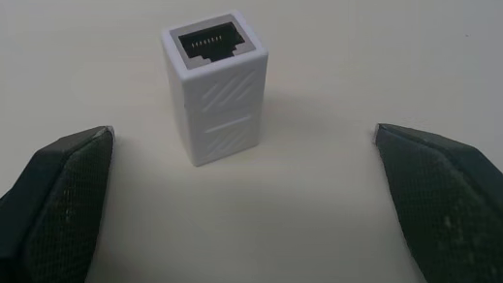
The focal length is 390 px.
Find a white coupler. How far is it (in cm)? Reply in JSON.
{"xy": [215, 99], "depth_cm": 8.9}
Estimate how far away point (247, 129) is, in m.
0.099
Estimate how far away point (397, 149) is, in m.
0.086
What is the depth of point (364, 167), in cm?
10.2
